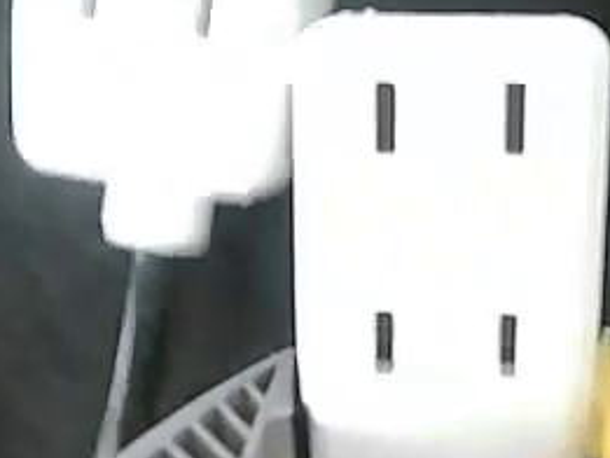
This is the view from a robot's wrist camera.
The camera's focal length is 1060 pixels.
For the spot at pixel (101, 347) and the socket block @ (449, 286), whose distance to the camera is larger? Reply in plain English. As for the spot at pixel (101, 347) and the socket block @ (449, 286), the farther away is the spot at pixel (101, 347).
What's the range from the camera to the spot at pixel (501, 188) in mm? Reply in plain English. In this image, the depth of the spot at pixel (501, 188) is roughly 101 millimeters.
What's the camera depth reading for the spot at pixel (498, 328) in mm? Reply in plain English. The distance between the lens and the spot at pixel (498, 328) is 104 millimeters.
What depth would a depth sensor at the camera report for the spot at pixel (253, 410) in mm? Reply in plain English. In this image, the depth of the spot at pixel (253, 410) is roughly 115 millimeters.
What distance separates the spot at pixel (501, 188) from the socket block @ (449, 286) in mm? Reply in plain English. The real-world distance between the spot at pixel (501, 188) and the socket block @ (449, 286) is approximately 11 millimeters.
Estimate the distance from the camera to the spot at pixel (431, 80). Answer in mm. Reply in plain English. The spot at pixel (431, 80) lies at roughly 99 millimeters from the camera.
